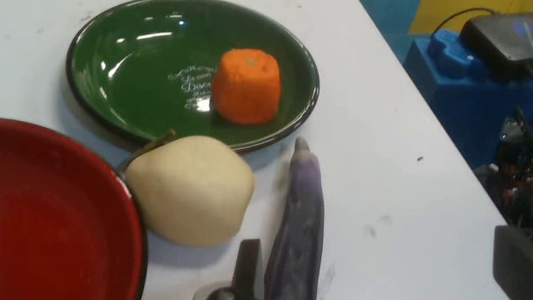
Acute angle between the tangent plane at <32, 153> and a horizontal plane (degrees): 53
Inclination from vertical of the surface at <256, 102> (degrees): 7
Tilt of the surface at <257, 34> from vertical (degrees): 46
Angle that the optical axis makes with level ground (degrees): 45
